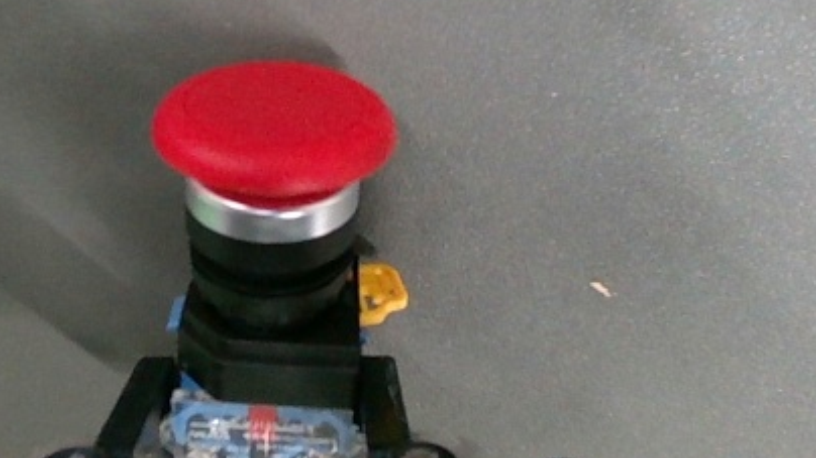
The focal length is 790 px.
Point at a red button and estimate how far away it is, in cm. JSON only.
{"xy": [267, 132], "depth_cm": 11.5}
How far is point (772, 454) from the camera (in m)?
0.166
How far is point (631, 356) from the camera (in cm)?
15.8
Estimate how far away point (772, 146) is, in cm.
13.7
